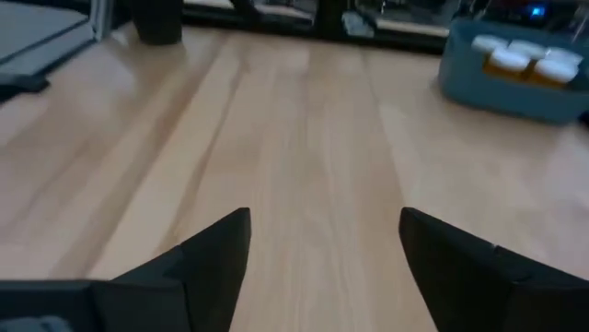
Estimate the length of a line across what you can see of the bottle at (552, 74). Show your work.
True size ≈ 3.6 cm
Edge pixels: (551, 88), (555, 60)
Size in pixels = √((555 − 551)² + (88 − 60)²) = 28 px
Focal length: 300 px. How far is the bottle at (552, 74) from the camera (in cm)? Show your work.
Distance from the camera = focal length × true size ÷ size in pixels = 300 × 3.6 ÷ 28 = 38.6 cm
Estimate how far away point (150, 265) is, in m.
0.07
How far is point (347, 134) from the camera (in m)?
0.34
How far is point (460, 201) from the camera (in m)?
0.28
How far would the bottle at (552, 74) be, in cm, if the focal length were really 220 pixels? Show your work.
Distance from the camera = focal length × true size ÷ size in pixels = 220 × 3.6 ÷ 28 = 28.3 cm
